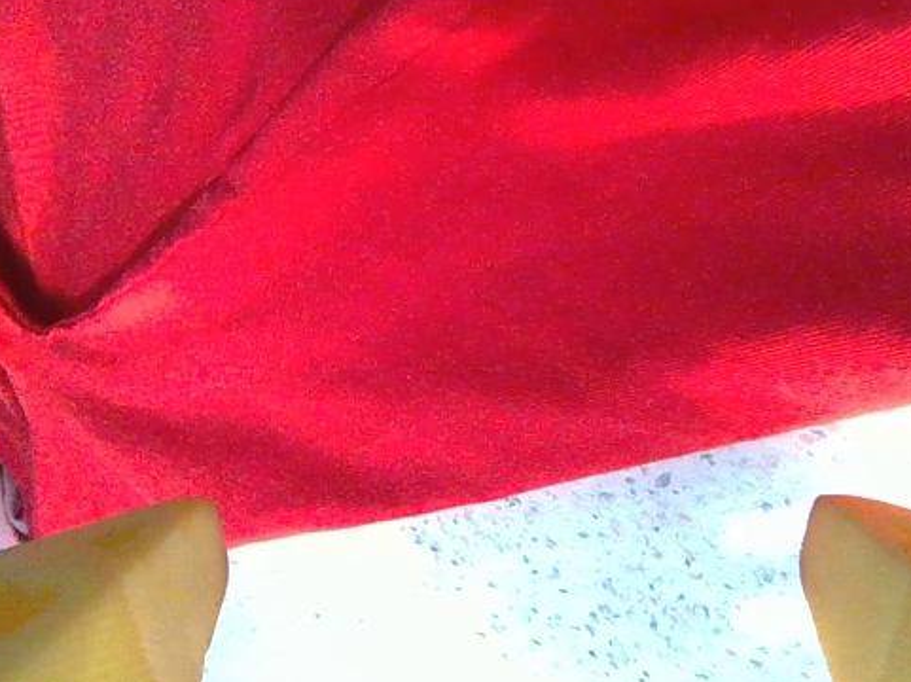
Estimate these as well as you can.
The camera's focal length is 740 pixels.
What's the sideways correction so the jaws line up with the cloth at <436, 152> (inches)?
Left by 0.6 in
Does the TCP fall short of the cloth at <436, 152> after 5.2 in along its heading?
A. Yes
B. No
B
